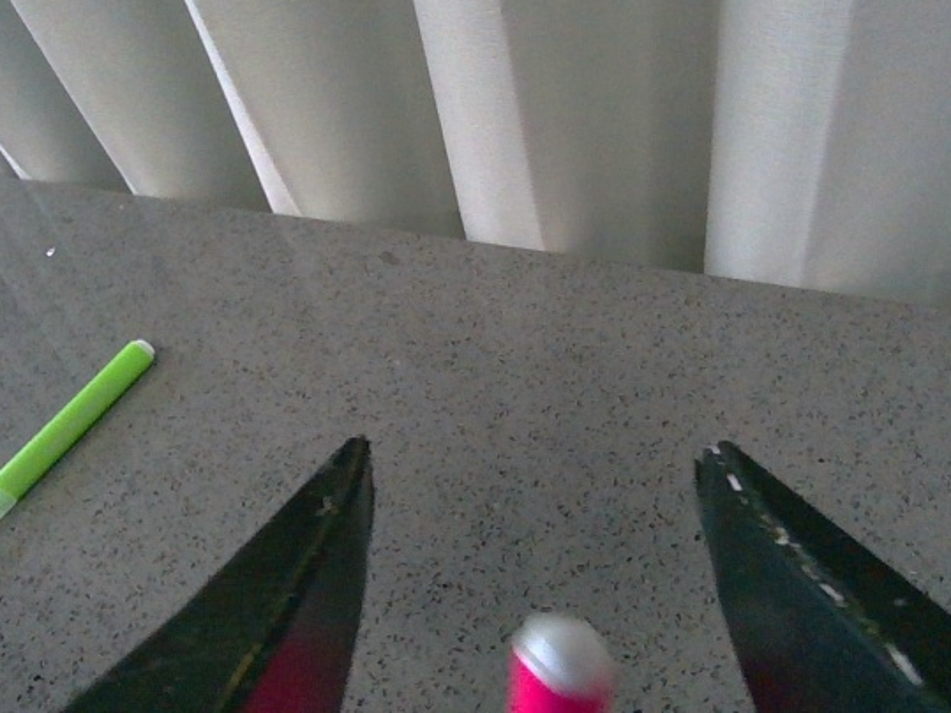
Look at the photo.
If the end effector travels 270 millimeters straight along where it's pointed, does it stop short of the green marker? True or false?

false

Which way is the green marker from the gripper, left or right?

left

